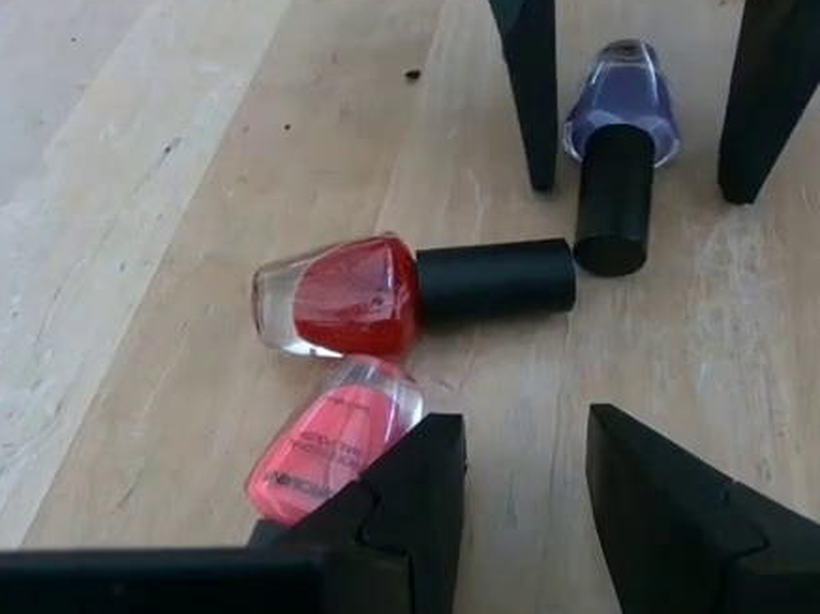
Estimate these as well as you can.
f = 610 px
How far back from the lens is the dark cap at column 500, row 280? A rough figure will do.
0.12 m

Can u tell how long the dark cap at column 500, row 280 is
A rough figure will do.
0.03 m

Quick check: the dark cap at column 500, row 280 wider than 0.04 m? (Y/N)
N

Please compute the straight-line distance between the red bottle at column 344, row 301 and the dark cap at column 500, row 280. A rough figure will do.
0.03 m

